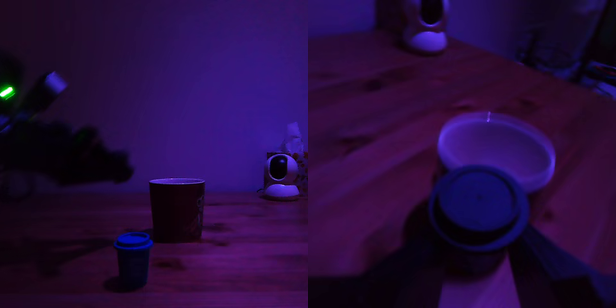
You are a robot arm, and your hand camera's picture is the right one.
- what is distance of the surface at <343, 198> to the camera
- 24.9 cm.
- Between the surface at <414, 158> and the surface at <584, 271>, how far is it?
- 24.3 cm.
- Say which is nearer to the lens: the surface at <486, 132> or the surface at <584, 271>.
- The surface at <584, 271>.
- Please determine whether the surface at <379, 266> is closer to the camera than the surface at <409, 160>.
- Yes.
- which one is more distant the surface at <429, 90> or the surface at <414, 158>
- The surface at <429, 90>.
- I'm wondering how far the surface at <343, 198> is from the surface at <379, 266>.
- 18.3 cm.
